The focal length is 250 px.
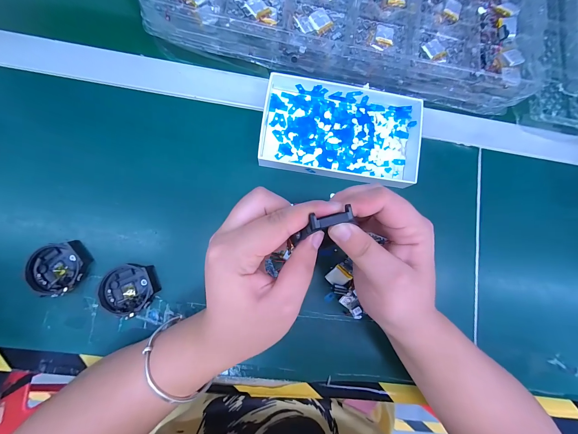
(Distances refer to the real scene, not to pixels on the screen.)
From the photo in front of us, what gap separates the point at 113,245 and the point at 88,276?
3.8cm

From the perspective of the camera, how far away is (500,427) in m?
0.191

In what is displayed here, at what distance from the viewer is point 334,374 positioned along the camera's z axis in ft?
0.856

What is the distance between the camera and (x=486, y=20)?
28.5cm

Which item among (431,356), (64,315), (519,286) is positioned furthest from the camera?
(519,286)

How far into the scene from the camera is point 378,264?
0.156 metres

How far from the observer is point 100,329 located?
0.246 meters

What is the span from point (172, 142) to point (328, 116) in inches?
7.21

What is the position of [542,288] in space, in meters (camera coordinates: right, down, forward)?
(0.328, 0.092, 0.318)

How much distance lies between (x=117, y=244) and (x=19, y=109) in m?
0.207

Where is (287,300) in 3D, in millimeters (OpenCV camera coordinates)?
(-1, 51, 152)

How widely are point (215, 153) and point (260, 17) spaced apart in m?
0.154

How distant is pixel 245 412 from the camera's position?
0.287 m

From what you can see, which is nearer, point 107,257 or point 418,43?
point 107,257

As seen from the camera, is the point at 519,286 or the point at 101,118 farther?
the point at 519,286

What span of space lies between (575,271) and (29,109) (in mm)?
712

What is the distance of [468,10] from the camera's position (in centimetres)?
29.4

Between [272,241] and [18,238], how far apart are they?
0.940ft

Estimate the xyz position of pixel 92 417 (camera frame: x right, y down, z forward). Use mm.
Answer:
(-139, 142, 176)

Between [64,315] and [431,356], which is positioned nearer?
[431,356]

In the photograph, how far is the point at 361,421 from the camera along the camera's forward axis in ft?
0.952

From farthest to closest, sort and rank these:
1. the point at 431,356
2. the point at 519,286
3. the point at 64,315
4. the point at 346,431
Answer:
the point at 519,286
the point at 346,431
the point at 64,315
the point at 431,356

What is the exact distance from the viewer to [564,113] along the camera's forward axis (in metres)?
0.318
